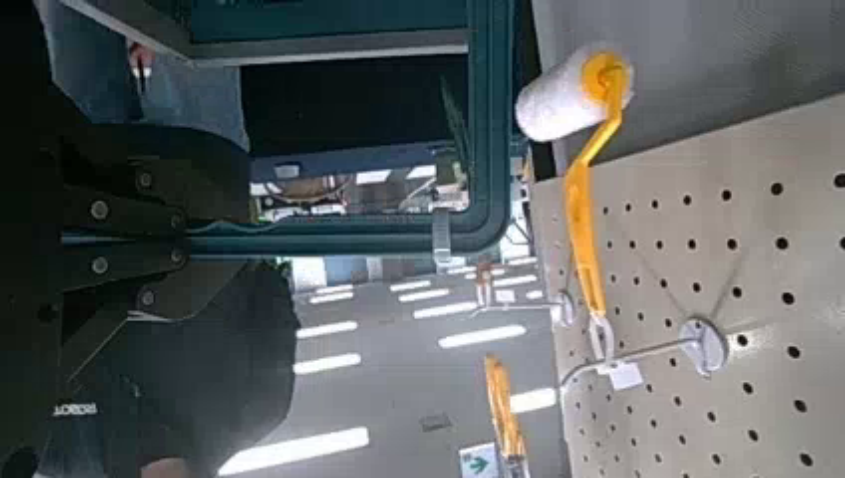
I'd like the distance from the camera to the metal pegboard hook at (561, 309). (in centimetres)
Depth: 45.2 centimetres.
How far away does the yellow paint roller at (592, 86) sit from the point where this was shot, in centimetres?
It's roughly 22.8 centimetres from the lens.
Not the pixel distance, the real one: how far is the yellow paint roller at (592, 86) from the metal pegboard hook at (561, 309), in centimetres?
Around 27.7 centimetres.
